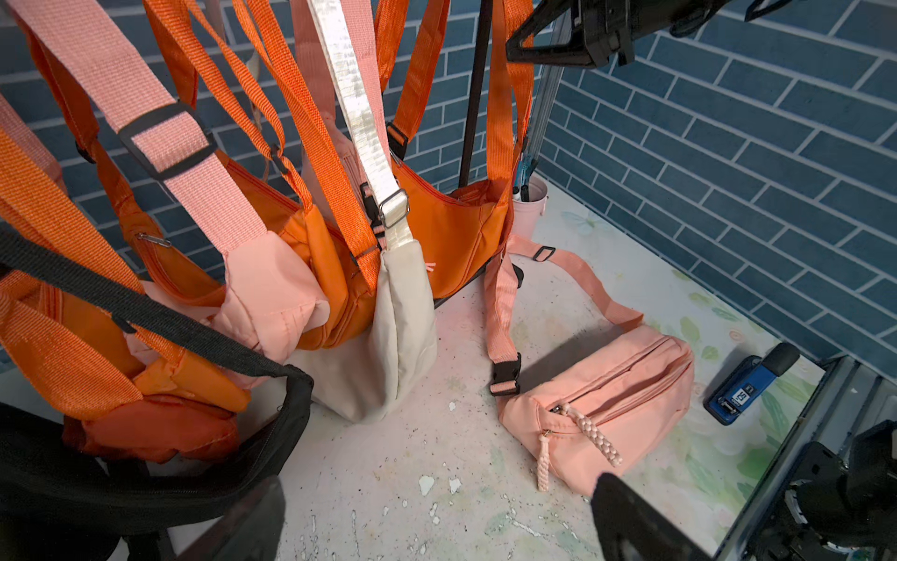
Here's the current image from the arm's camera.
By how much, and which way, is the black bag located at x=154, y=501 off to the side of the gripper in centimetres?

Left by 22.2 centimeters.

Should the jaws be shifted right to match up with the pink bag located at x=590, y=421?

Yes.

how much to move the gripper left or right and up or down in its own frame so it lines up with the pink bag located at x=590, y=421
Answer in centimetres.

Right by 16.9 centimeters, down by 18.4 centimeters.

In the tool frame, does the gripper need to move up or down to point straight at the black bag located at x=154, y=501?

Down.

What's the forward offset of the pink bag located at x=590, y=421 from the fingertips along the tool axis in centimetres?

19.3 centimeters.

